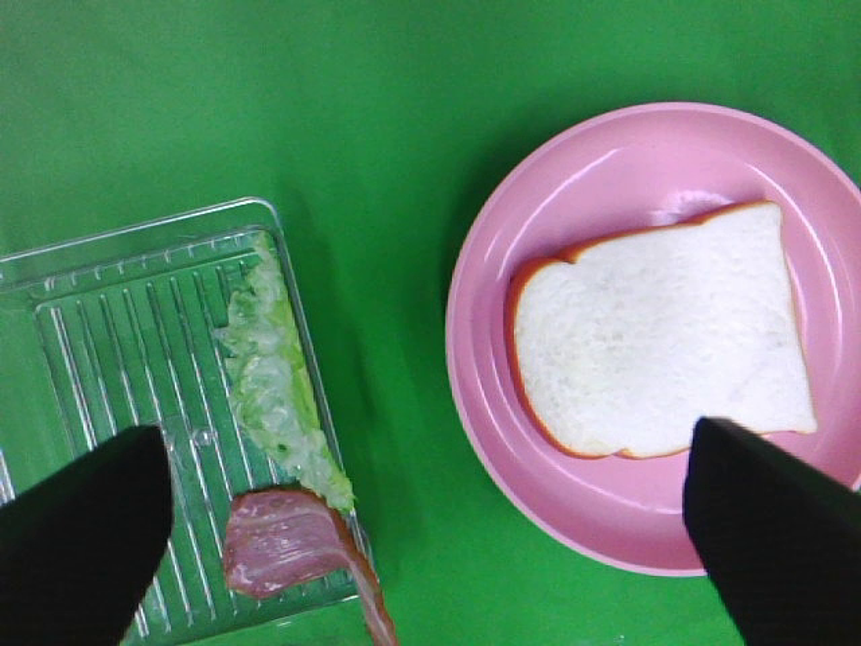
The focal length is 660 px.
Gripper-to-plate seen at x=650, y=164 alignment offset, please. Right: 10.8cm / up: 1.8cm.
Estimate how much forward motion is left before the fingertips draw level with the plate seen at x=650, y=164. About 21.1cm.
